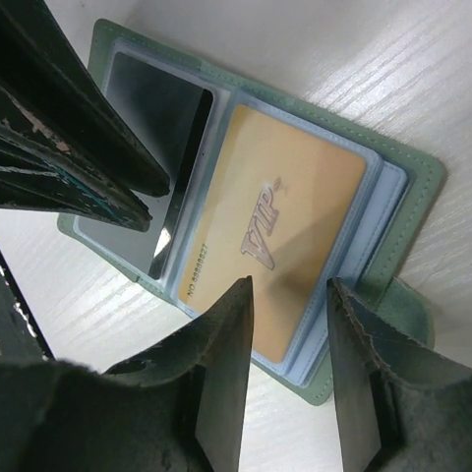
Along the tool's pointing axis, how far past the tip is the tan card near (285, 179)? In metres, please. Approximately 0.031 m.
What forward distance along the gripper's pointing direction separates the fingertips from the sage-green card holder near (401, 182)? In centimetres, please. It's 1.9 cm.
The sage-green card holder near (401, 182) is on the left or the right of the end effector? Right for the sage-green card holder near (401, 182).
